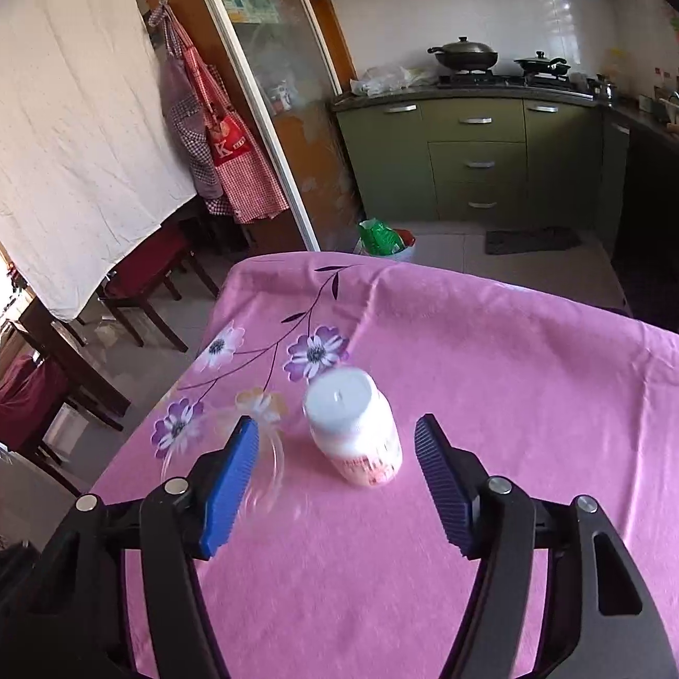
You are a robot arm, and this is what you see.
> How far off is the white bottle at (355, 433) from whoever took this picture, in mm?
Around 154 millimeters.
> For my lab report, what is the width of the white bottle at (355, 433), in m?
Something like 0.044 meters.
